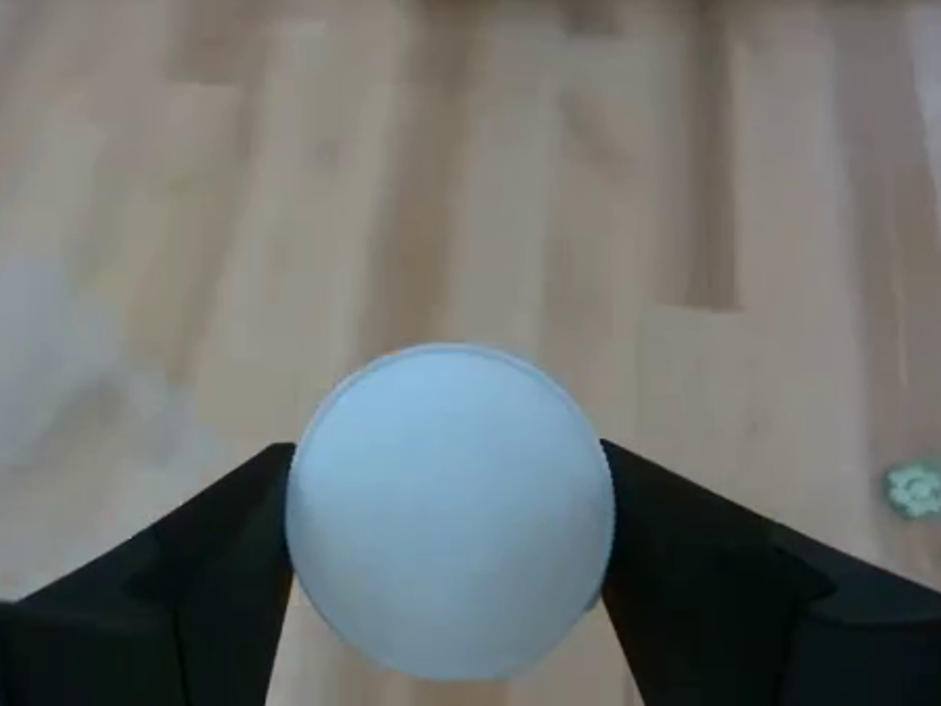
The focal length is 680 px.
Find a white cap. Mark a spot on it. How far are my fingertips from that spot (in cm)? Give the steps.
Where the fingertips would meet: pixel (435, 472), depth ~ 11.0 cm
White cap: pixel (452, 483), depth ~ 8.9 cm
Ahead = object depth - fingertip depth = 8.9 - 11.0 = -2.1 cm
Right of the fingertips ~ 0.0 cm
Down from the fingertips ~ -0.2 cm
Total distance = sqrt(ahead**2 + right**2 + down**2) = sqrt((-2.1)**2 + 0.0**2 + (-0.2)**2) = 2.1 cm
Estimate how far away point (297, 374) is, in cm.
30.8
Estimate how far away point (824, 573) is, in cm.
6.2
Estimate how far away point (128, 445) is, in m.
0.302
